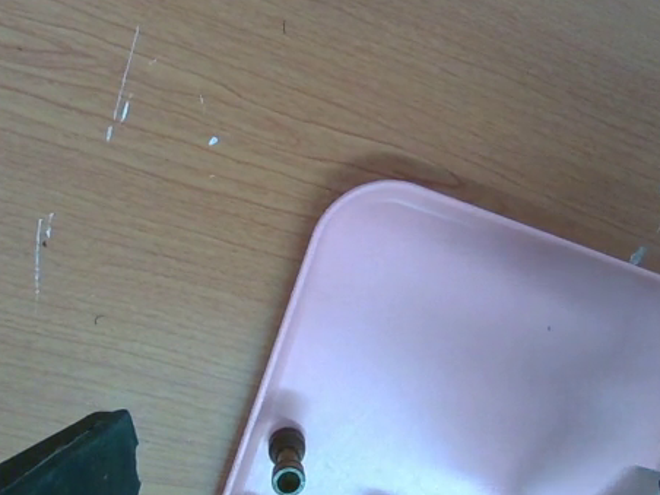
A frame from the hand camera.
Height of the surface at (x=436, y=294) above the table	0 millimeters
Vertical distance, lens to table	249 millimeters
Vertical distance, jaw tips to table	162 millimeters
